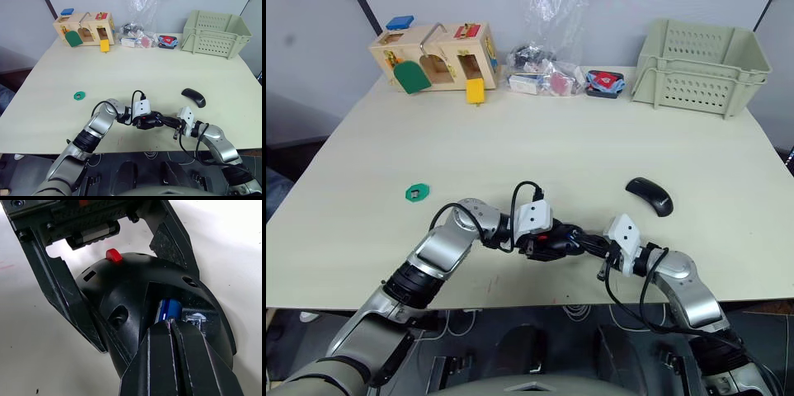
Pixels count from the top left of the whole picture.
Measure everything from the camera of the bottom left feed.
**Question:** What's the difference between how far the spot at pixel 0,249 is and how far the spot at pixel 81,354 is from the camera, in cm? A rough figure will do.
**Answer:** 9

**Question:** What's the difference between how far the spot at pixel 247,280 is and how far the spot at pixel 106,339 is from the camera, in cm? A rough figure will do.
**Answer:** 3

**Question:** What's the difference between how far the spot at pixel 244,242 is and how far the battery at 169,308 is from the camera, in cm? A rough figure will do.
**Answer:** 6

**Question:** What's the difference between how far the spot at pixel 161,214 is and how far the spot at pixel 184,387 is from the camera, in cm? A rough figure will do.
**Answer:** 8

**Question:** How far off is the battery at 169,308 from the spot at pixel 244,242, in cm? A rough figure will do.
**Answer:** 10

